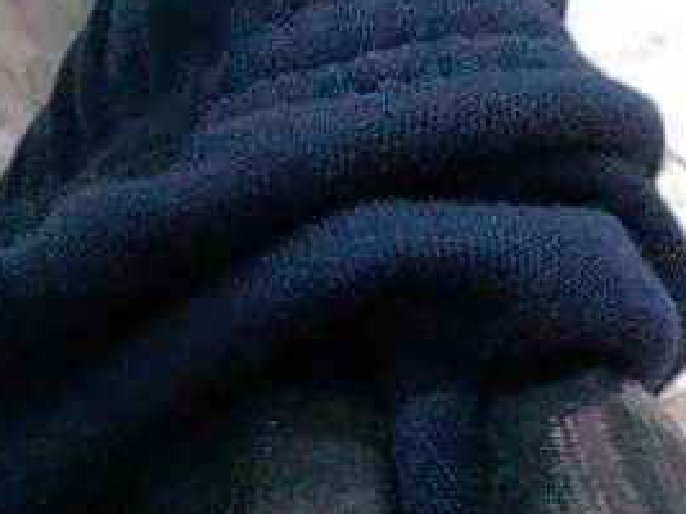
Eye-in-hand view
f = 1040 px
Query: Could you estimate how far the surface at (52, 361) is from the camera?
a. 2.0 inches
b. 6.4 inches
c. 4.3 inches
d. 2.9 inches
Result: d. 2.9 inches
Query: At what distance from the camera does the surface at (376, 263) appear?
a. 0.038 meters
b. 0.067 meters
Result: b. 0.067 meters
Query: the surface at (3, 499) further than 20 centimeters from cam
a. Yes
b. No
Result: b. No
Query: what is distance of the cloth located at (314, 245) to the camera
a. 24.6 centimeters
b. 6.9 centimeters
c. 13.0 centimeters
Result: b. 6.9 centimeters
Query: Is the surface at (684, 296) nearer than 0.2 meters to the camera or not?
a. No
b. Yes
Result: b. Yes
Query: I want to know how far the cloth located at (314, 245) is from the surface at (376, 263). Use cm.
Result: 0.4 centimeters
